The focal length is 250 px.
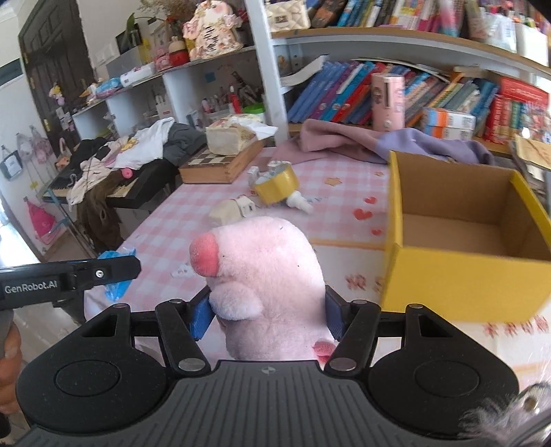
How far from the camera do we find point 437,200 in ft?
1.20

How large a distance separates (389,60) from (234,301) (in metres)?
0.73

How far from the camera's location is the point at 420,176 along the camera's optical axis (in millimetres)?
355

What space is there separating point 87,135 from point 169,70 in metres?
0.80

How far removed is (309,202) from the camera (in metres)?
0.49

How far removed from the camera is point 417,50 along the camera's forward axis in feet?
1.80

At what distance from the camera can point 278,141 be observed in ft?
2.36

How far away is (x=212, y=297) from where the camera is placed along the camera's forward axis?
11.4 cm

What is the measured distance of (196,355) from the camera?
0.198 feet

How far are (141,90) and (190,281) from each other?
1.16 metres

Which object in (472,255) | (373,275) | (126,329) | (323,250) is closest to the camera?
(126,329)

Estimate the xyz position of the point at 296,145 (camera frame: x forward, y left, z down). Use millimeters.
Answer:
(622, -77, -210)

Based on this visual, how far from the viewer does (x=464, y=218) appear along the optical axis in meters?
0.36

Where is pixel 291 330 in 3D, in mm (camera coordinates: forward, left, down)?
(109, -11, 45)

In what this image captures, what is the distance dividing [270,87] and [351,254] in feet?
1.64

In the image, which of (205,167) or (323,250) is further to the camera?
(205,167)

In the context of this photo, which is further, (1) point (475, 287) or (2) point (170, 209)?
(2) point (170, 209)

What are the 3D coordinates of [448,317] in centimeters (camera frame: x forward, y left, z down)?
(24.2, -22.2, 10.8)

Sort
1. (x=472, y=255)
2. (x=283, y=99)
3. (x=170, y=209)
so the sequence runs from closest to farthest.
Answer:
(x=472, y=255)
(x=170, y=209)
(x=283, y=99)

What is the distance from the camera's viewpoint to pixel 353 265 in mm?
350

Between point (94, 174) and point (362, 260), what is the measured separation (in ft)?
2.86

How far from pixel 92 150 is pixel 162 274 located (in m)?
0.77

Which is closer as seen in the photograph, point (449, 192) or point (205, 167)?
point (449, 192)
